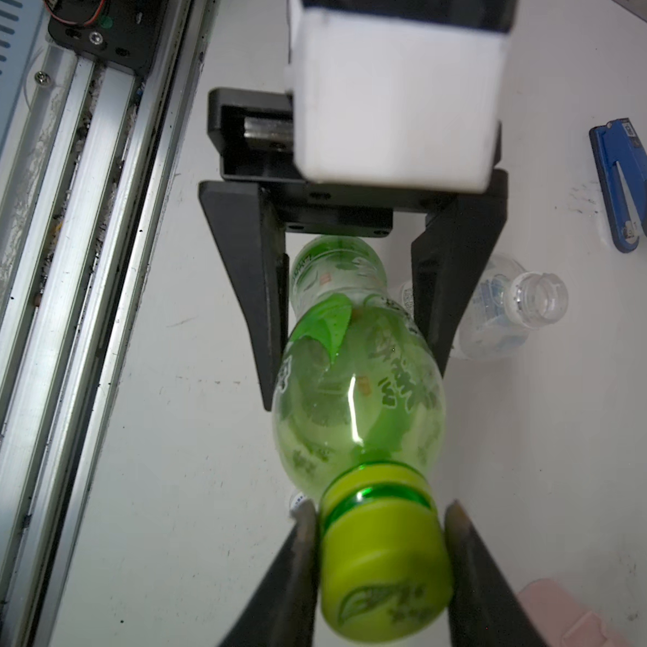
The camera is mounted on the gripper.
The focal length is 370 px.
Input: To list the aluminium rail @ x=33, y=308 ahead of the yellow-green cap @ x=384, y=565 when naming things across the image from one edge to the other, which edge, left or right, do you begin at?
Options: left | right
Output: left
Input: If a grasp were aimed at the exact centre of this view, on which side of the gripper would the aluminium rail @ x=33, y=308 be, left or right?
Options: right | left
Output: left
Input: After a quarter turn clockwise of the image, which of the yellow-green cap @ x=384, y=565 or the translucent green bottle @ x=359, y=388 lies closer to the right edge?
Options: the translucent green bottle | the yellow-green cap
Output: the translucent green bottle
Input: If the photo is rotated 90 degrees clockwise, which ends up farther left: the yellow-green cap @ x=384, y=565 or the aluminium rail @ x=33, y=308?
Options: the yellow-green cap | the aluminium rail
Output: the yellow-green cap
